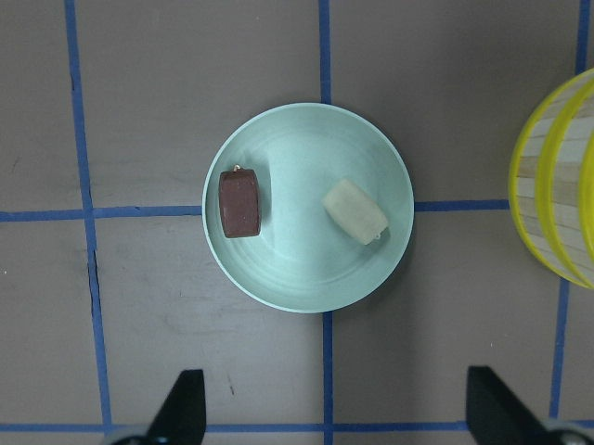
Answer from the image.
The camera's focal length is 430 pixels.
Operator: Would you say point (265, 125) lies more than 200 mm from where the camera is? True or false?
Robot: true
Operator: Depth estimate for point (209, 166), please. Report lengths in millimeters. Roughly is fine. Tell me briefly.
Robot: The camera is 424 mm from point (209, 166).
Operator: Give the depth of point (514, 296) relative to the camera. Report lengths in millimeters. Roughly is fine. Tell me briefly.
Robot: About 437 mm.
Operator: Work out how far point (29, 296) is from point (481, 362). Report lengths in millimeters. Roughly is fine. Tell me briefly.
Robot: I'd say 477 mm.
Operator: Tell me the distance between the camera and point (29, 296). Report lengths in millimeters. Roughly is fine. Tell me briefly.
Robot: It's 447 mm away.
Operator: What's the spatial distance between point (265, 125) and point (514, 296)? Report lengths in millimeters. Roughly is fine. Tell me briefly.
Robot: Just about 302 mm.
